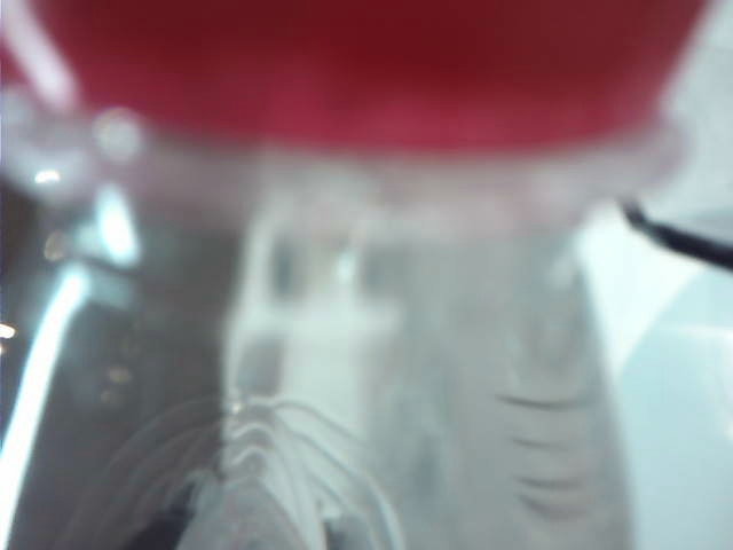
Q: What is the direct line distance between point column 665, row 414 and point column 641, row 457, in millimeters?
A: It's about 21 millimeters.
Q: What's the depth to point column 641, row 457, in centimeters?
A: Approximately 18.0 centimeters.
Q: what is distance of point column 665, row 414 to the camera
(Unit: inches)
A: 6.7 inches, roughly.
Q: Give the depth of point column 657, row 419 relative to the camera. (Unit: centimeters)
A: Its depth is about 17.2 centimeters.
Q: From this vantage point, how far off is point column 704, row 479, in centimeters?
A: It's 16.0 centimeters away.
